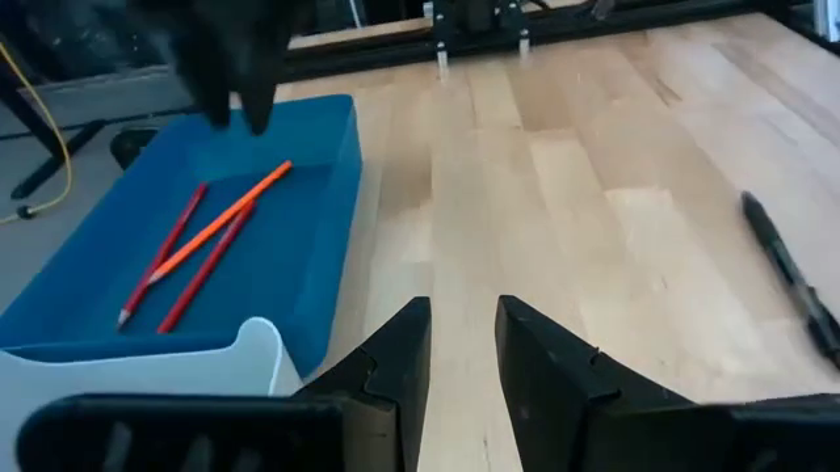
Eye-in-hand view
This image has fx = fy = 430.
Is the black pen @ <806, 300> beyond where the jaws end up after a 0.2 m advance along their pointing direction? Yes or no?
Answer:
No.
L/R offset to the black pen @ <806, 300> from the tips, in metres? No need to be exact.
Answer:
Right: 0.21 m.
Sideways adjustment for the orange pencil @ <231, 211>, in metres? No need to be exact.
Answer:
Left: 0.18 m.
